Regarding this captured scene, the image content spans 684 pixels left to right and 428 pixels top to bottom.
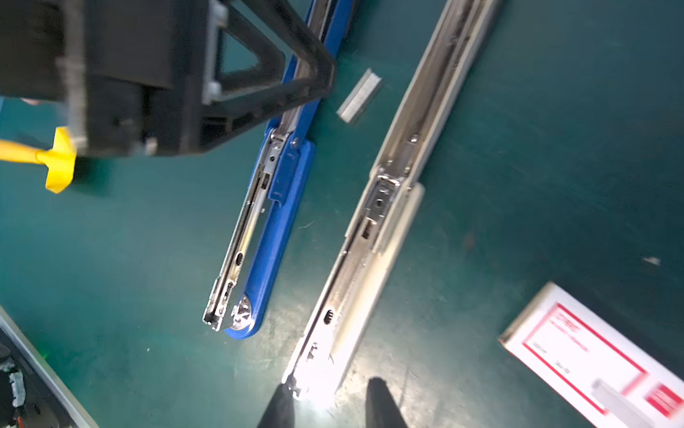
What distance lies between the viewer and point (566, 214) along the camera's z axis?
177 millimetres

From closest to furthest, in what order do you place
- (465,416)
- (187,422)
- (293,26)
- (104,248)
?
(293,26)
(465,416)
(187,422)
(104,248)

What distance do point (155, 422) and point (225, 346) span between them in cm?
10.5

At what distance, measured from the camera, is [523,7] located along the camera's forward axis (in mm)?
194

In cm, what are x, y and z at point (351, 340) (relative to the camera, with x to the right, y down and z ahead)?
(0.5, 7.6, 20.7)

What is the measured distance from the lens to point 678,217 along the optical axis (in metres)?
0.161

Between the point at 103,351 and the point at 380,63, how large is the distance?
364mm

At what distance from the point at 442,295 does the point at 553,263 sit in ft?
0.194

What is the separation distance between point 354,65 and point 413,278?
0.146 m

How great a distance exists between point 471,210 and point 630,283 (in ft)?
0.259

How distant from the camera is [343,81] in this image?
23.5cm

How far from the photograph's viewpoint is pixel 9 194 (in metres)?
0.416

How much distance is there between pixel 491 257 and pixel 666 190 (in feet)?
0.271

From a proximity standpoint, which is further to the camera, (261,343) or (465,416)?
(261,343)

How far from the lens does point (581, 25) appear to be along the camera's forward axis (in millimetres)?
182

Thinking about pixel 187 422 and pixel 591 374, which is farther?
pixel 187 422

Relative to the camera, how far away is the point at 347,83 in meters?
0.234

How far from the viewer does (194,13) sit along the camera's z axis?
0.280ft

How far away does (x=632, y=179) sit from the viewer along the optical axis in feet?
0.552

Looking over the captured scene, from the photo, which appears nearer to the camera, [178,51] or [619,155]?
[178,51]

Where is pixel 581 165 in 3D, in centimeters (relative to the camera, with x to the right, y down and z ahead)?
(12.6, -2.4, 17.6)

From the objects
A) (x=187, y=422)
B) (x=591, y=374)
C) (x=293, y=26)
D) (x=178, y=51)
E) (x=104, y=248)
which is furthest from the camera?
(x=104, y=248)

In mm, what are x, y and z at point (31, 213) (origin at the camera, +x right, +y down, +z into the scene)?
(-403, 0, 390)
